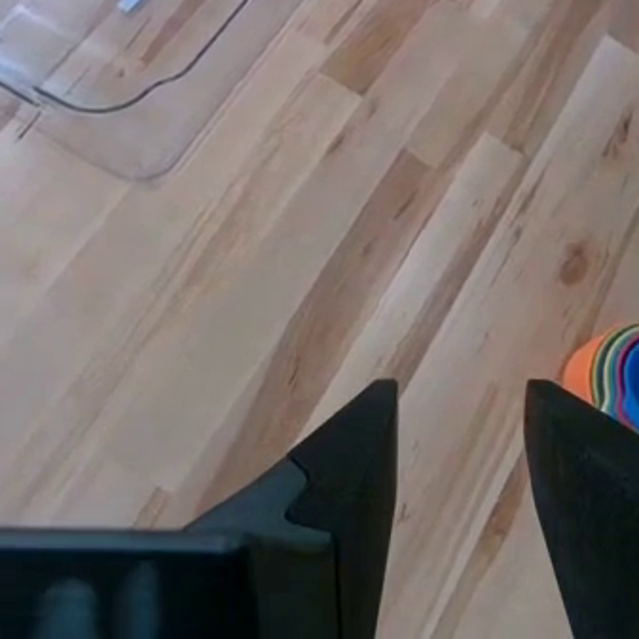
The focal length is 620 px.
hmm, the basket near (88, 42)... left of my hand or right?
Left
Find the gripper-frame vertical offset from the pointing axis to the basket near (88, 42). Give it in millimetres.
Up: 81 mm
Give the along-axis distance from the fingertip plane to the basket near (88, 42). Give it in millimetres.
Approx. 359 mm
